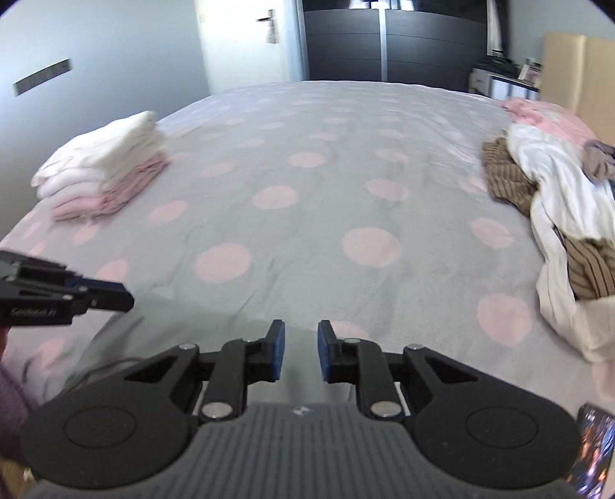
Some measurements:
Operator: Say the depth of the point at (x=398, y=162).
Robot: 521 mm
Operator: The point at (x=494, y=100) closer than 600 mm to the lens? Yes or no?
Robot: no
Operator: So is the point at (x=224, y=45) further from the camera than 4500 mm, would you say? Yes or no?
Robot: no
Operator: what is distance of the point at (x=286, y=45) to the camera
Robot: 2012 mm
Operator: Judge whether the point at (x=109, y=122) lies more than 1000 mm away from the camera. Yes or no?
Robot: yes
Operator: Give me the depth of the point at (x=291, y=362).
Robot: 227 mm
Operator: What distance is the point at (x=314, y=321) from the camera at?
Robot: 274 mm
